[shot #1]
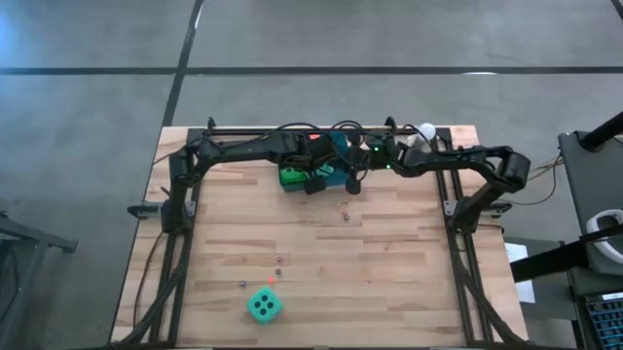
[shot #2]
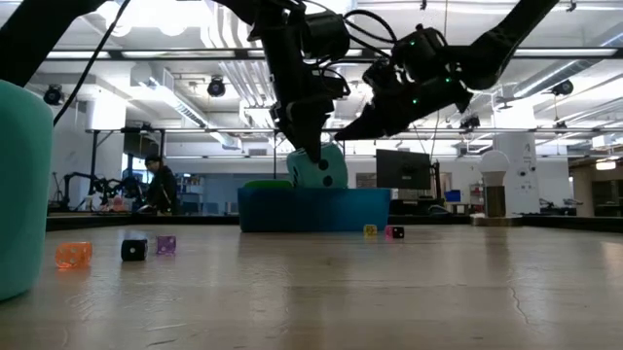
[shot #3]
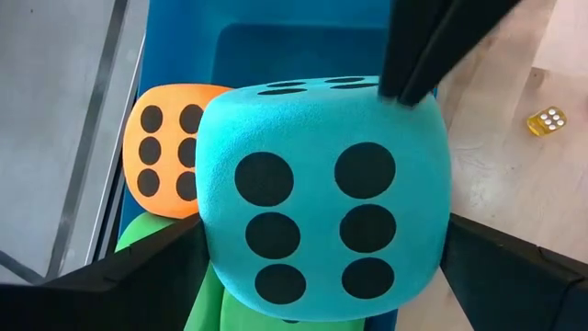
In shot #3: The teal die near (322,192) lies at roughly 0.08 m from the camera.
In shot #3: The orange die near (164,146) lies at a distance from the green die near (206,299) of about 0.09 m.
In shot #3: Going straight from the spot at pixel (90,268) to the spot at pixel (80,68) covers 1.75 m.
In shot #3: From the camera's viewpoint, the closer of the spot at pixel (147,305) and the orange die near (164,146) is the spot at pixel (147,305).
